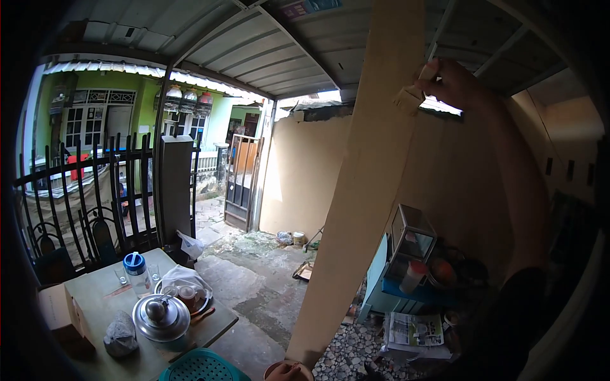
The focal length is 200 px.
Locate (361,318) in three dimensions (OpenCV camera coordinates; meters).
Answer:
(0.526, 1.416, 1.687)

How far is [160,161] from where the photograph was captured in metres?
1.372

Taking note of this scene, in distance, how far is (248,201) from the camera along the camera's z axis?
384.6 centimetres

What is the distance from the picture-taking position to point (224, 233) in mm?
3867

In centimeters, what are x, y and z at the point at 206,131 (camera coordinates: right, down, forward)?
(-353.1, -178.9, 566.4)

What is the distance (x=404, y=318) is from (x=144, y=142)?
9.271 feet

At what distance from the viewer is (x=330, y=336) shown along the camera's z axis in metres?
0.517

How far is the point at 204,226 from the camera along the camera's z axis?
158.94 inches

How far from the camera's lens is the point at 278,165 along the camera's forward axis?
130.77 inches

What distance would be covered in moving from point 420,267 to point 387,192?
54.72 inches

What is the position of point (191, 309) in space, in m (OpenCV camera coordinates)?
(-0.617, 0.630, 0.698)

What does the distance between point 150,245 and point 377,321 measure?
2618 mm

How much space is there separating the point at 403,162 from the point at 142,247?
2.221 metres

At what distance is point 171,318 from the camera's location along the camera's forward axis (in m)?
0.470

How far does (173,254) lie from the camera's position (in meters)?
1.580

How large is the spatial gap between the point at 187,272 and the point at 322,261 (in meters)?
0.892

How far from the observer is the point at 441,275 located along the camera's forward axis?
131.3 cm
